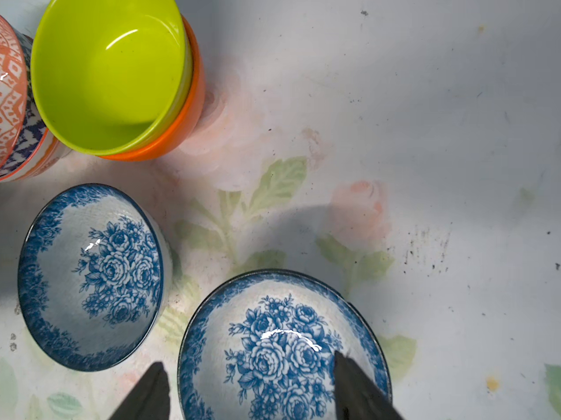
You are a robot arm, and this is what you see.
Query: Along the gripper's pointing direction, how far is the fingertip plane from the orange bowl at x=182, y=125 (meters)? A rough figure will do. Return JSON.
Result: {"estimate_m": 0.14}
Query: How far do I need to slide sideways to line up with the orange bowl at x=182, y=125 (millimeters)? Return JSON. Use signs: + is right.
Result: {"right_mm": -43}
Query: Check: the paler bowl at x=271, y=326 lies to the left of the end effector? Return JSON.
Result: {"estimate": false}
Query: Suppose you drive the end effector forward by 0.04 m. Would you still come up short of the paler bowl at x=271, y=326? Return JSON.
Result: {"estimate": true}
